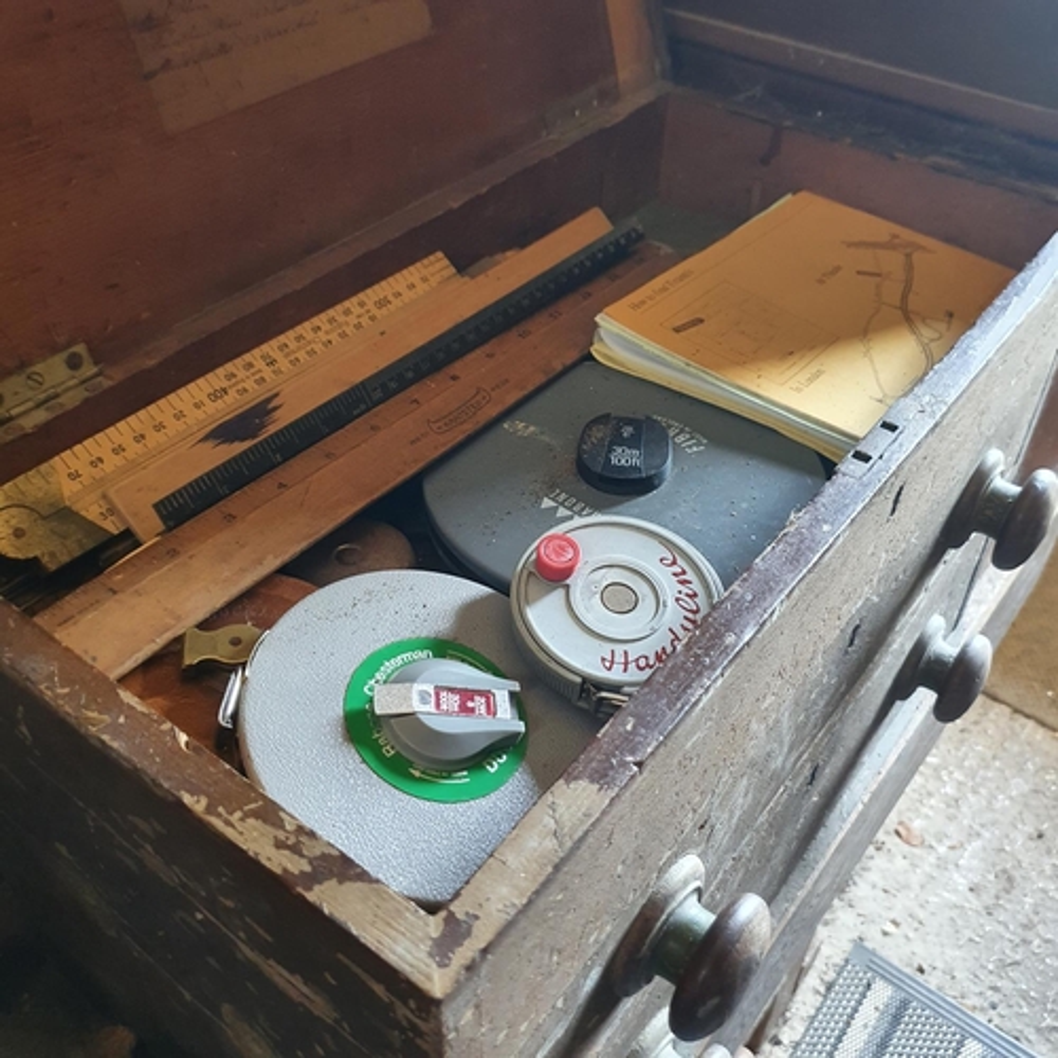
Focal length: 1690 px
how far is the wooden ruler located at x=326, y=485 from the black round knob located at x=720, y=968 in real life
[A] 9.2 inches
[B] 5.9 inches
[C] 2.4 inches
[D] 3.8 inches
[A]
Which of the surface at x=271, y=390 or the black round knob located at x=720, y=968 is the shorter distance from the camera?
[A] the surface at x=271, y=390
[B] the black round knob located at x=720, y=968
[B]
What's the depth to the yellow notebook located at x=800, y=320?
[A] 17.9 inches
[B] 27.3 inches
[B]
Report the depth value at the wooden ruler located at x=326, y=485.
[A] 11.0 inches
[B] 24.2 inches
[B]
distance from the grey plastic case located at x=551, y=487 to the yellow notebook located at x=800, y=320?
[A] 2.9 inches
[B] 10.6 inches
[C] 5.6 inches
[C]
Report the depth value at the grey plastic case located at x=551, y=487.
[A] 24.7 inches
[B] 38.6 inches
[A]
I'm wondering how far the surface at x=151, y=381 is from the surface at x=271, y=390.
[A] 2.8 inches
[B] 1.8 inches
[B]
